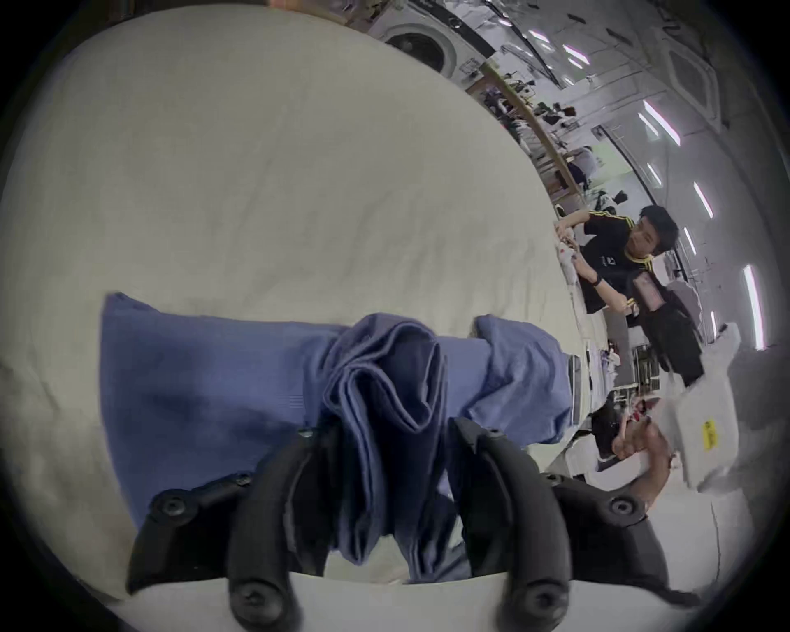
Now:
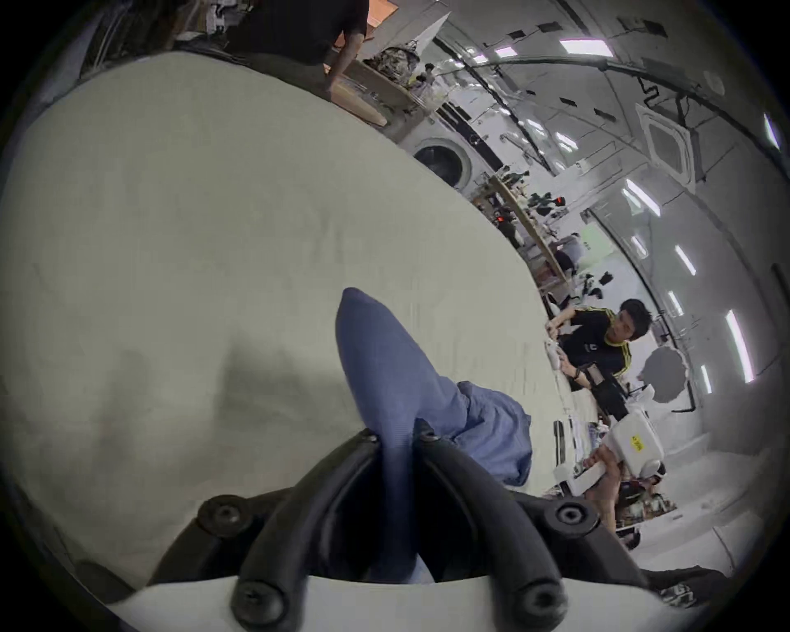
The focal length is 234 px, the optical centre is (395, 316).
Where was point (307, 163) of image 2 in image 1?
out of view
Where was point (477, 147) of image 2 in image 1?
[460, 31]
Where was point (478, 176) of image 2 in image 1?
[465, 63]
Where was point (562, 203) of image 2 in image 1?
[572, 113]
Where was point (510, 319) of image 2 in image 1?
[507, 204]
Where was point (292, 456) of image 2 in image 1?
out of view
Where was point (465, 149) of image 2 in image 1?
[447, 35]
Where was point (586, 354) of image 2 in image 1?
[603, 268]
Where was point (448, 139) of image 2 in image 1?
[424, 25]
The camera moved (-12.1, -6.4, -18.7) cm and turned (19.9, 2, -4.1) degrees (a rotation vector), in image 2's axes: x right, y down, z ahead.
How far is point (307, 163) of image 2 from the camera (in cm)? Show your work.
In image 1: out of view, so can't triangulate
Depth by eye: about 32.3 cm
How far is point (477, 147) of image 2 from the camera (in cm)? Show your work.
In image 1: (460, 31)
Lens distortion: too large to triangulate
Depth by eye: about 115.4 cm
